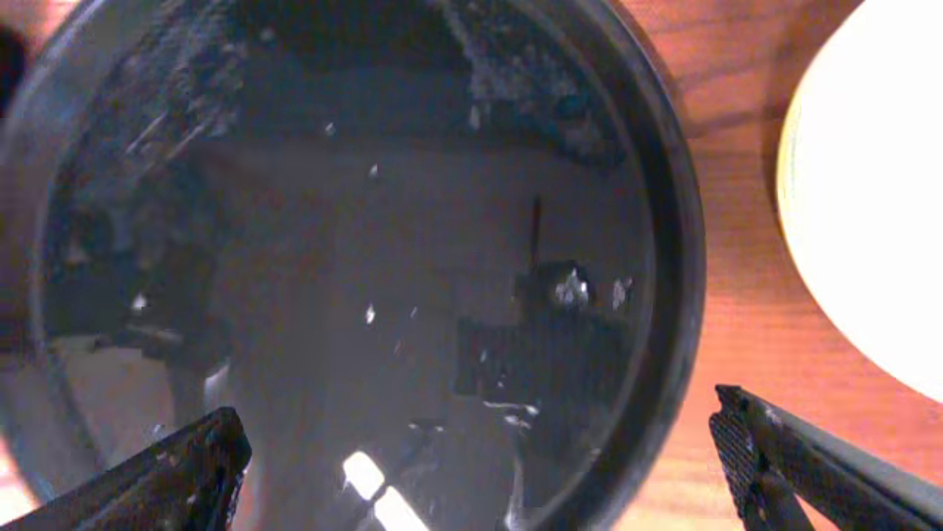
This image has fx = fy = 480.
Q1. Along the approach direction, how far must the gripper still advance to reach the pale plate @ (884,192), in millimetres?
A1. 125 mm.

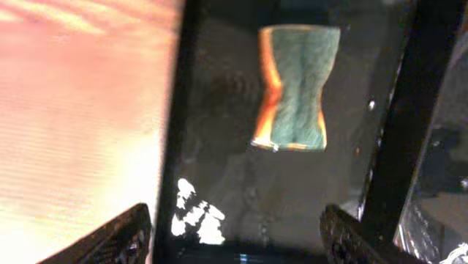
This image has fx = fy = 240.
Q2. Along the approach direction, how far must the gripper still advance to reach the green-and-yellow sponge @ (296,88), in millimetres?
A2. 93 mm.

